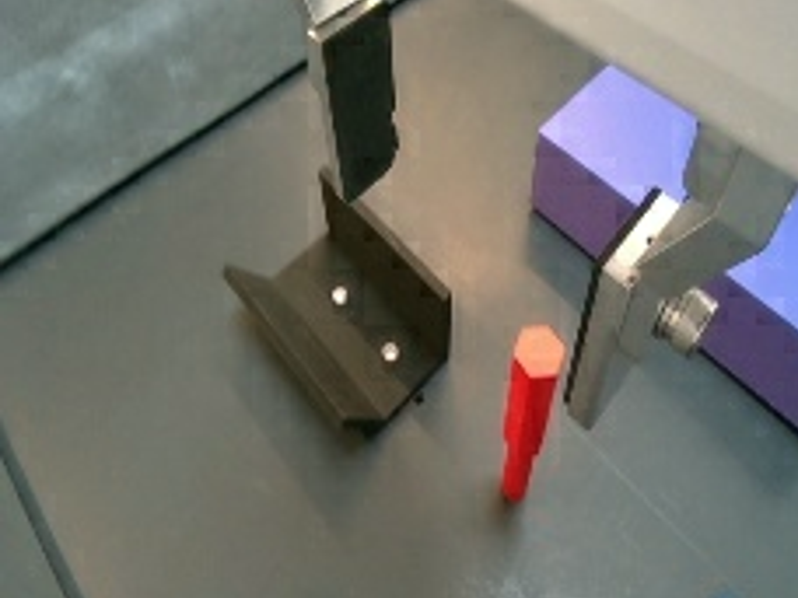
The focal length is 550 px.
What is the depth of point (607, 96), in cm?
39.1
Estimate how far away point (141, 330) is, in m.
0.37
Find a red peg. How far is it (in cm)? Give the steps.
Location: (540, 354)
Endpoints: (507, 407), (548, 418)
Apparent size = sqrt((548 - 507)^2 + (418 - 407)^2) = 42 px
Physical size: about 1.9 cm
Depth = focal length * physical size / apparent size = 550 * 1.9 / 42 = 24.9 cm
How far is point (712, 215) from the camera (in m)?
0.09
